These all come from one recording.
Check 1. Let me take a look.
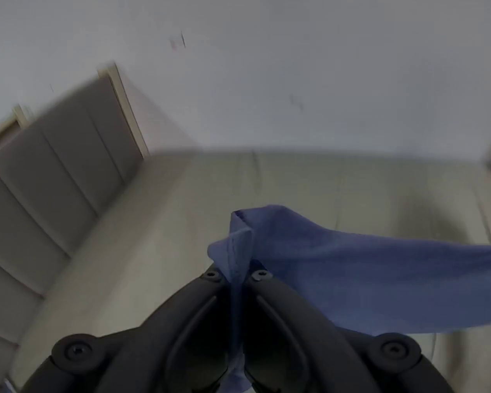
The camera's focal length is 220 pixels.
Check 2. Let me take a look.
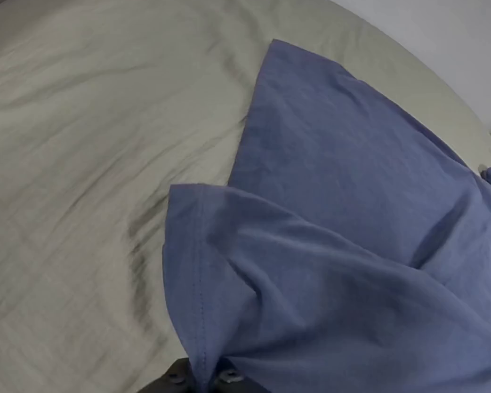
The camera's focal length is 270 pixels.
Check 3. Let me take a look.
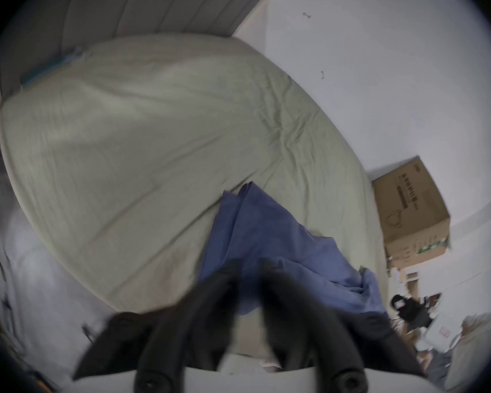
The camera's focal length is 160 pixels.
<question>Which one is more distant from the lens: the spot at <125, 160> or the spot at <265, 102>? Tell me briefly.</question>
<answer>That would be the spot at <265, 102>.</answer>
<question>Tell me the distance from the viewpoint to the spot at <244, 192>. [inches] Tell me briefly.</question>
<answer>The spot at <244, 192> sits about 9.0 inches away.</answer>
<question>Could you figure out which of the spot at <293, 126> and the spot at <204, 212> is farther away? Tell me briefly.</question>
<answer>It's the spot at <293, 126>.</answer>
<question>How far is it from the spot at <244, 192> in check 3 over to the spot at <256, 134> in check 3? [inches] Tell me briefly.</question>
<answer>About 5.9 inches.</answer>
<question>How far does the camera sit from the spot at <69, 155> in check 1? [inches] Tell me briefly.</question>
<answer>18.2 inches.</answer>
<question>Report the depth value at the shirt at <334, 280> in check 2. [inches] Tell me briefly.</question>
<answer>7.2 inches or so.</answer>
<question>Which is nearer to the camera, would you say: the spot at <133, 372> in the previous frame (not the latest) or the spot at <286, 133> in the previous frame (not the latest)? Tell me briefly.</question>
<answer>The nearer one is the spot at <133, 372> in the previous frame (not the latest).</answer>
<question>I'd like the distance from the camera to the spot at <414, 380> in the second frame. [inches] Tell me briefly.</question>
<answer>The depth is 6.1 inches.</answer>
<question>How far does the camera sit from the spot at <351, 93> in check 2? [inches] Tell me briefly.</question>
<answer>That's 12.3 inches.</answer>
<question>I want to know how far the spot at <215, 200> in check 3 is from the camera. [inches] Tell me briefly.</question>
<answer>That's 7.8 inches.</answer>
